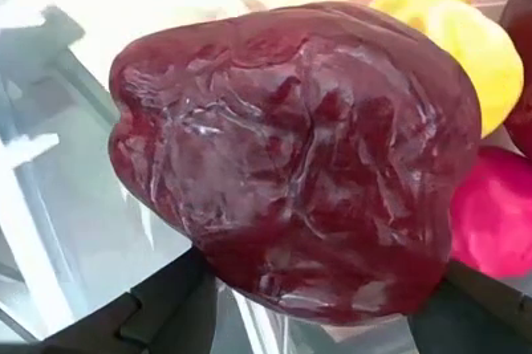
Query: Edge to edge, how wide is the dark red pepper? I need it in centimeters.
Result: around 7.5 cm
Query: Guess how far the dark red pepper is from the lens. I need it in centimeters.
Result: around 8.0 cm
